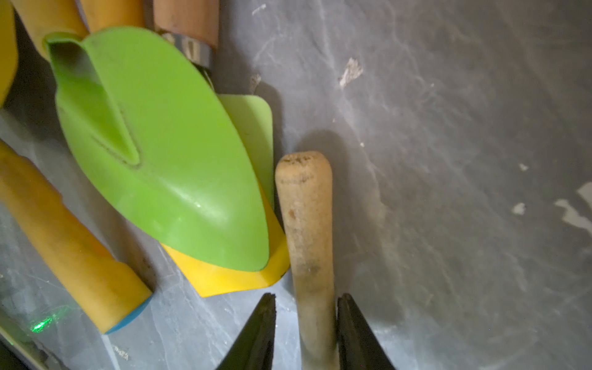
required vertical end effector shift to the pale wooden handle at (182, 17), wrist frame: Up: 10.5 centimeters.
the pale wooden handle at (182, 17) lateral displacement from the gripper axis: Left: 4.4 centimeters.
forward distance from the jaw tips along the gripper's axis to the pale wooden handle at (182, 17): 3.0 centimeters.
